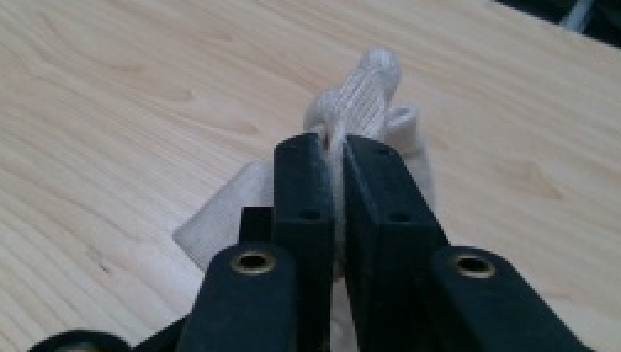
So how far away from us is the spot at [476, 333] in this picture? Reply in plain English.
In this image, the depth of the spot at [476, 333] is roughly 0.061 meters.
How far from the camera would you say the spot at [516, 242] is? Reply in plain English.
Looking through the camera, the spot at [516, 242] is about 0.281 meters away.
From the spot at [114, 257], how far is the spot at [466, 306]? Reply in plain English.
The real-world distance between the spot at [114, 257] and the spot at [466, 306] is approximately 0.218 meters.
